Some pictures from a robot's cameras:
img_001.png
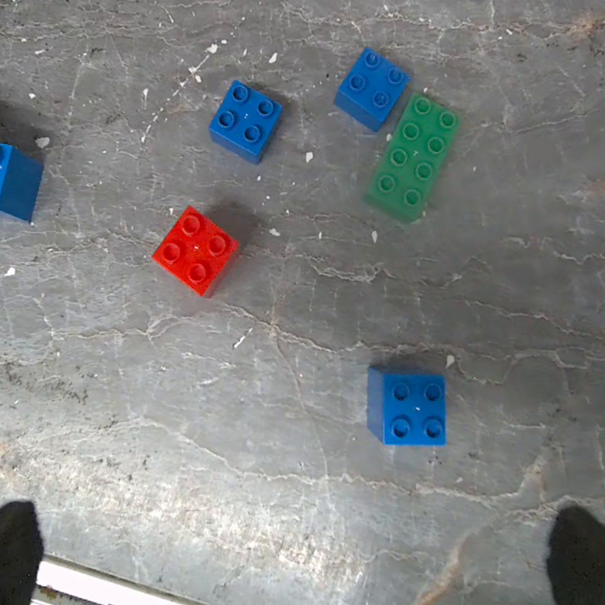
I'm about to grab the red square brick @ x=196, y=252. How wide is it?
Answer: ~32 mm
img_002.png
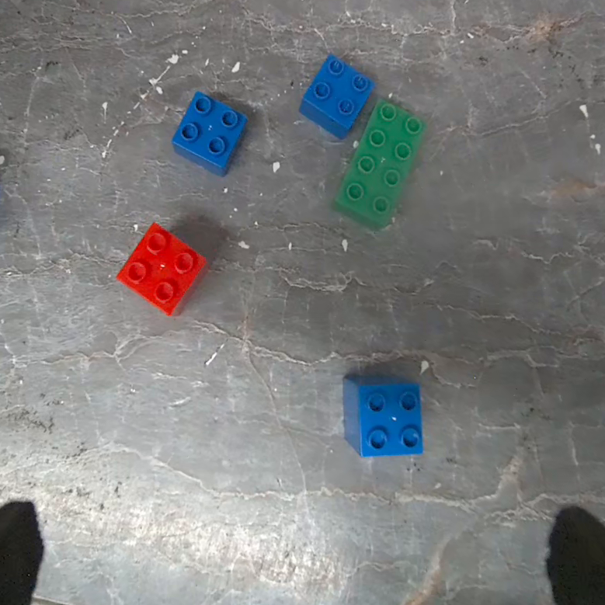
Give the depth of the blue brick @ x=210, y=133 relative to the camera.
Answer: ~288 mm
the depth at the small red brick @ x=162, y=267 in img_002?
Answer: ~257 mm
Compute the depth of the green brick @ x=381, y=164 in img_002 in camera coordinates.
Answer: ~296 mm
